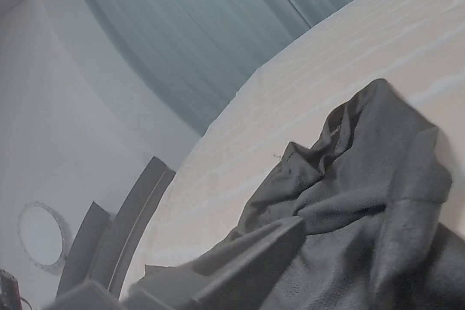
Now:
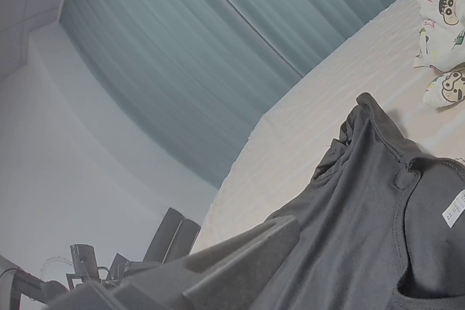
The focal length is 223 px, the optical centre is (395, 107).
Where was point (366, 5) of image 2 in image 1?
out of view
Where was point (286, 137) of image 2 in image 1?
[262, 105]
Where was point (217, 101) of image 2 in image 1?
[213, 47]
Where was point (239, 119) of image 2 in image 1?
[234, 69]
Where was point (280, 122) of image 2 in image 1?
[267, 79]
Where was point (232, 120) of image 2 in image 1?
[227, 69]
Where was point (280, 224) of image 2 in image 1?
on the gripper
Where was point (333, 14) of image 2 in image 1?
out of view
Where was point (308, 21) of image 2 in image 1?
out of view
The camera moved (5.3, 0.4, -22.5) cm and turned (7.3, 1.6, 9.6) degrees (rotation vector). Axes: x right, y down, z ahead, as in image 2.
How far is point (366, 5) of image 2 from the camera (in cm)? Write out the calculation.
Match in image 1: out of view, so can't triangulate
Depth ~ 145.6 cm
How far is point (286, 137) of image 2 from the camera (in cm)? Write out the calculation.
Match in image 1: (262, 105)
Lens distortion: too large to triangulate
Depth ~ 63.6 cm
